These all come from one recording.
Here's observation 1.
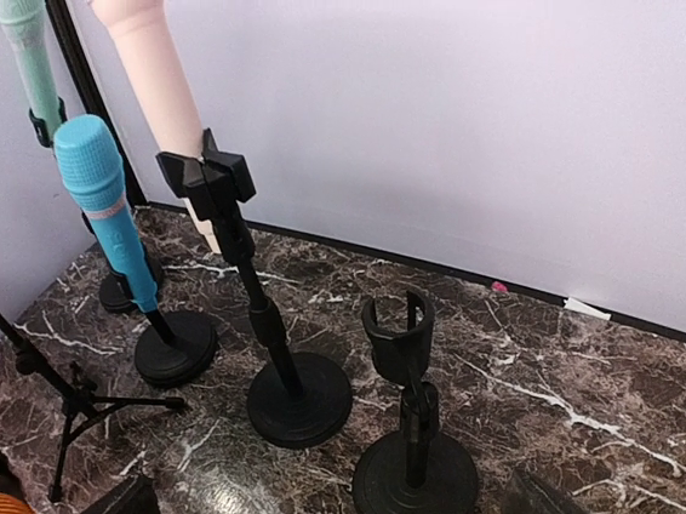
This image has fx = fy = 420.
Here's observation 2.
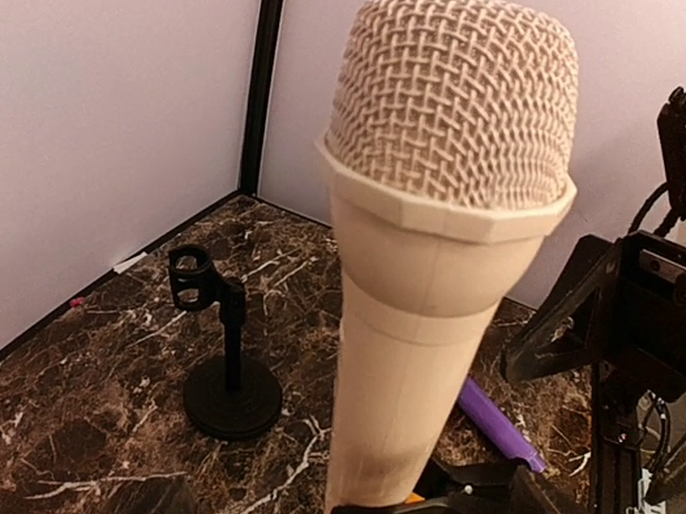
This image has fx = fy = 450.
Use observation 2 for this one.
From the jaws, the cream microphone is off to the right as seen in the photo.
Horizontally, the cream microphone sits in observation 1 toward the left.
